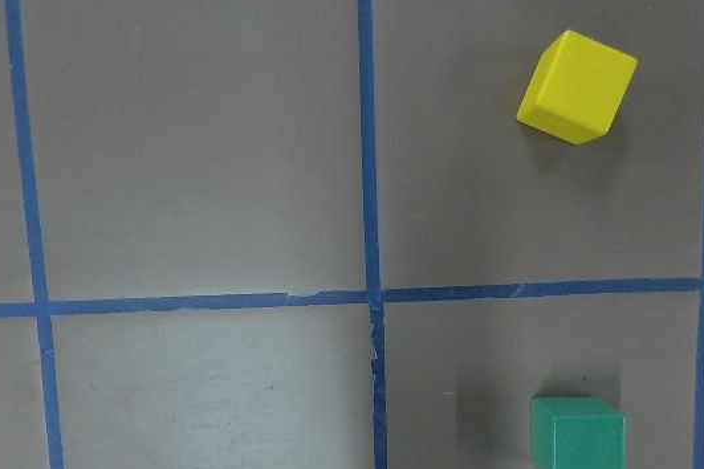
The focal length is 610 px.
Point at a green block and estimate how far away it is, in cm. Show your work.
Pixel: (578, 431)
Edges: (532, 442), (625, 442)
Size in the image = 625 − 532 = 93 px
Physical size ≈ 6.4 cm
Distance = focal length × physical size / size in the image = 610 × 6.4 / 93 = 42.0 cm
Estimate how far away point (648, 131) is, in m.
0.433
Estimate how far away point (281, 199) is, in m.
0.438
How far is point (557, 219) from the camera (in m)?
0.440
